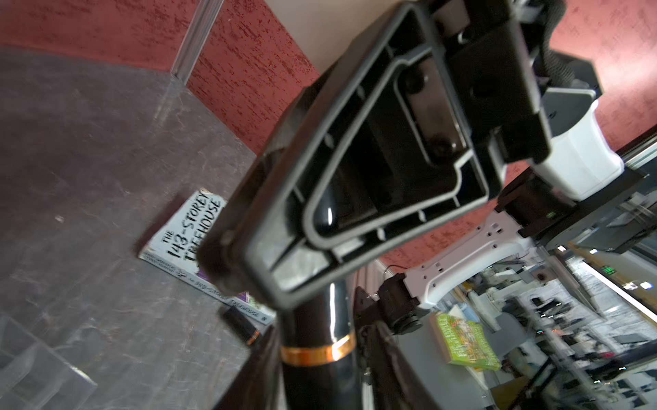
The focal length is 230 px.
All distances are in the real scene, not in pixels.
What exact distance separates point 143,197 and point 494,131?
0.425m

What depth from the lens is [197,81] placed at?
69.9 cm

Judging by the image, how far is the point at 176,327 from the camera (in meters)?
0.271

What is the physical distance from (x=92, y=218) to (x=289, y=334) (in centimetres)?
35.2

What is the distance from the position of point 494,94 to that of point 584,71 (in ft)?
0.479

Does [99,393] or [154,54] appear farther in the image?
[154,54]

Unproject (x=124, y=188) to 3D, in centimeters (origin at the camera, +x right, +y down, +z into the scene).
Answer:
(-29.2, -2.1, 33.5)

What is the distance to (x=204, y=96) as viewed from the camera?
0.712 metres

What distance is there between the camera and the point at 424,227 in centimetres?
6.5

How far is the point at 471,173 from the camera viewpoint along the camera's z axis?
0.076 m

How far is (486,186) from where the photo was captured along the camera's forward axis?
0.076m

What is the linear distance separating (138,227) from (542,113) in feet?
1.338

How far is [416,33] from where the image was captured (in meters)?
0.066

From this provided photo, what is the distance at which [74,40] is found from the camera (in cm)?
43.7

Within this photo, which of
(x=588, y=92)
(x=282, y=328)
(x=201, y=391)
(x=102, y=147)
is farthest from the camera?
(x=102, y=147)

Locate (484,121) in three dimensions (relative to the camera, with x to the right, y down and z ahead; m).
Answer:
(0.054, -0.026, 0.078)

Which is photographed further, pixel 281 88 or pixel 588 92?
pixel 281 88
